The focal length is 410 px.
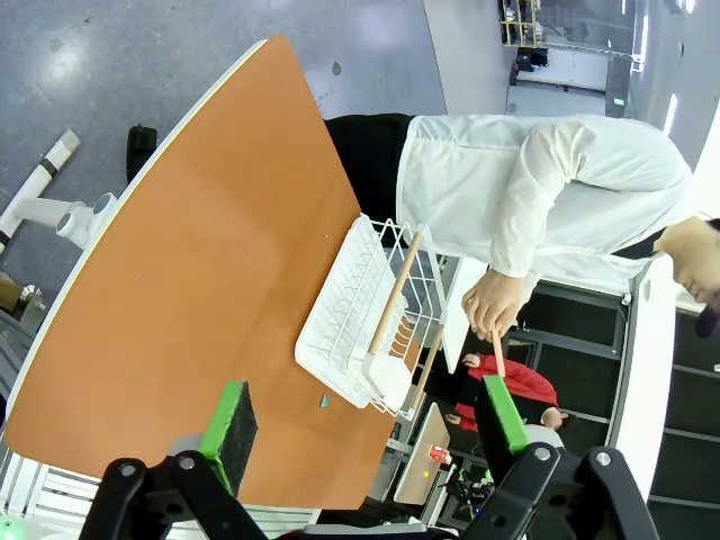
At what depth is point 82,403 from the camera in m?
0.323

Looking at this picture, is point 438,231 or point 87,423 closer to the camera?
point 87,423

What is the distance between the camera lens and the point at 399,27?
2.183 meters

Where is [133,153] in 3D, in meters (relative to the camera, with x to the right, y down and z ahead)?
(-0.595, -0.322, 0.927)

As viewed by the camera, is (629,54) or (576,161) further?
(629,54)

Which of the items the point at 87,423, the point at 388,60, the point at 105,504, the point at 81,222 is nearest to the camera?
the point at 105,504

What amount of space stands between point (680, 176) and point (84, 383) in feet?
3.151

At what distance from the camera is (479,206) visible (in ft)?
2.514

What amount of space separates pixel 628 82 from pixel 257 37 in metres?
4.516

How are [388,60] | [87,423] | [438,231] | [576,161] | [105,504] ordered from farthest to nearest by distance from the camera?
[388,60] → [438,231] → [576,161] → [87,423] → [105,504]

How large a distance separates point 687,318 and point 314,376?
3989 millimetres

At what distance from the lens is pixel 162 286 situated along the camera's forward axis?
40.2 centimetres

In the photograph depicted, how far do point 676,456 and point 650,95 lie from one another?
3.429 meters

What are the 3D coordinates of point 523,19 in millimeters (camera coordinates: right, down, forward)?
(1783, -2789, 3572)

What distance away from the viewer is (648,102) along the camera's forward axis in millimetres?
3172

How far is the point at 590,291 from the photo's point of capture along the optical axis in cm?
363.0

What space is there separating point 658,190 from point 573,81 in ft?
15.366

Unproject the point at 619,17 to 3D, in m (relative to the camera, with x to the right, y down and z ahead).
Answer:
(2.717, -2.707, 3.015)

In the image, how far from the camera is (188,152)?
399 mm

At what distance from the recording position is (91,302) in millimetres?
325

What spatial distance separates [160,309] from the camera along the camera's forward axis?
15.89 inches

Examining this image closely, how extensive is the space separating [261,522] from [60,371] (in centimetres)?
64.3

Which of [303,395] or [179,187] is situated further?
[303,395]
